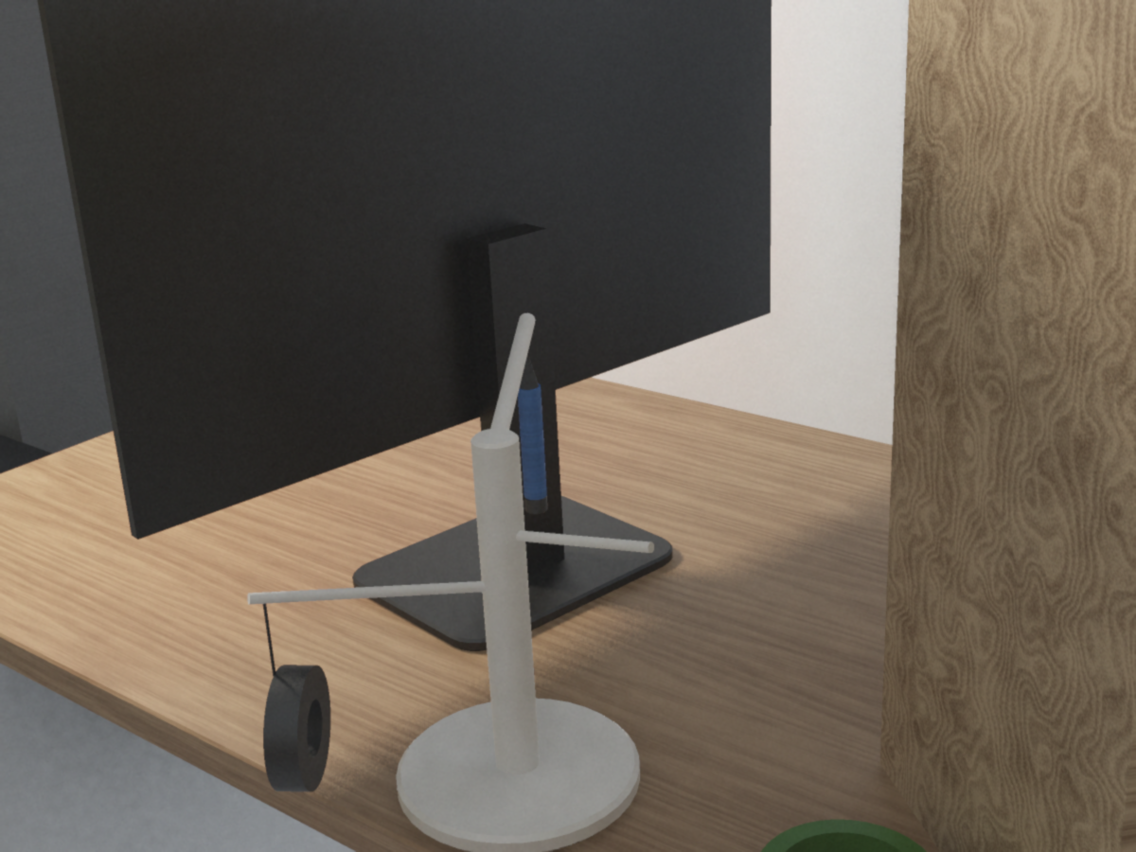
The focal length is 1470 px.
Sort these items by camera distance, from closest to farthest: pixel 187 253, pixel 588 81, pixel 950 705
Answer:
pixel 950 705, pixel 187 253, pixel 588 81

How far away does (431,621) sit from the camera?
3.565 ft

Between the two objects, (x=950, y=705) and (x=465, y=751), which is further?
(x=465, y=751)

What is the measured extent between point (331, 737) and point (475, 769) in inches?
4.65

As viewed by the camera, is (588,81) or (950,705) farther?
(588,81)

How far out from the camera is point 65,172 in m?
3.06

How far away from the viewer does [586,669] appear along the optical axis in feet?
3.39

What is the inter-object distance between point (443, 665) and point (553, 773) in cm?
17.5

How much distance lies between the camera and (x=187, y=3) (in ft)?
2.85

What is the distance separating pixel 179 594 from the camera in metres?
1.17

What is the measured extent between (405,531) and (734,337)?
40.4 centimetres

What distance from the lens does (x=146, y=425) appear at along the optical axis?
0.92 meters

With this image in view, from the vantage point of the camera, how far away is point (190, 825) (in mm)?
2203

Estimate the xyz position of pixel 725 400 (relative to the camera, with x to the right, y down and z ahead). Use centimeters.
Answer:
(16.0, -2.5, 148.5)

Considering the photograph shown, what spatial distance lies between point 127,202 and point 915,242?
459 mm

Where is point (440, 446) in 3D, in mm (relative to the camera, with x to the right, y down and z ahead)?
(-124, 20, 1428)

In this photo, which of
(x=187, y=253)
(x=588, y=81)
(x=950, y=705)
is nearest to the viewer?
(x=950, y=705)

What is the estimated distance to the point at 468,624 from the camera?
1080 mm

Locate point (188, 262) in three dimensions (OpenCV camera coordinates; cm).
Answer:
(-23.6, -10.1, 91.1)

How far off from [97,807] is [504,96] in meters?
1.61

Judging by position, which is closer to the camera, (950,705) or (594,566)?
(950,705)

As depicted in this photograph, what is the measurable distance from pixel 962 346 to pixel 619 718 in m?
0.38

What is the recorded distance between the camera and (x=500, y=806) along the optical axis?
0.87 metres
